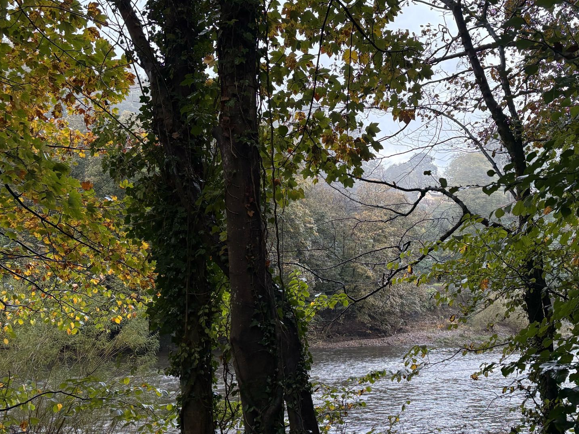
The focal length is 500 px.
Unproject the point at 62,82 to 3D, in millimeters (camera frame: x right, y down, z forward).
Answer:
(-2415, -1439, 5618)

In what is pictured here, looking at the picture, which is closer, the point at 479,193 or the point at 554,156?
the point at 554,156

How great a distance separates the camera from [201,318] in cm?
358

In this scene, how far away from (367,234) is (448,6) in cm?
592

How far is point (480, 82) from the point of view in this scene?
5520 mm

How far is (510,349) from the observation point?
3.50 meters

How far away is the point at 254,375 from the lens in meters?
2.95

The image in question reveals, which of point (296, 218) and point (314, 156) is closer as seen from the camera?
point (314, 156)

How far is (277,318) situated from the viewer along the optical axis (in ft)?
10.0

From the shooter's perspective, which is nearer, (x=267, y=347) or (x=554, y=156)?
(x=554, y=156)

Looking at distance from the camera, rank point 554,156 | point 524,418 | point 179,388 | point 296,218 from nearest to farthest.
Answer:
point 554,156
point 179,388
point 524,418
point 296,218

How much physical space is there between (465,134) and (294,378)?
4218 millimetres

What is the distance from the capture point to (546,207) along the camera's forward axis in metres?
2.56

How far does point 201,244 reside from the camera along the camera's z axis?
364cm

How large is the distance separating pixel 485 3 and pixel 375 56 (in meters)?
2.25

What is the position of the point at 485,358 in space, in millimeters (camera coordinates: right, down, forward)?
(5694, 4108, 13997)

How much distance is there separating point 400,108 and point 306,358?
209cm

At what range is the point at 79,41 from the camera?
4.55 meters

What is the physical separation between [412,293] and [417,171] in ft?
53.2

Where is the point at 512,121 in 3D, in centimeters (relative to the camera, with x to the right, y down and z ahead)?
(240, -103, 521)

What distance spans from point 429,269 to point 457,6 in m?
2.91

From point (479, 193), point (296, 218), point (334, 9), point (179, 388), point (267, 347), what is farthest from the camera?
point (479, 193)

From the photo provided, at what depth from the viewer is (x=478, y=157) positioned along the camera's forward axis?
9579 millimetres
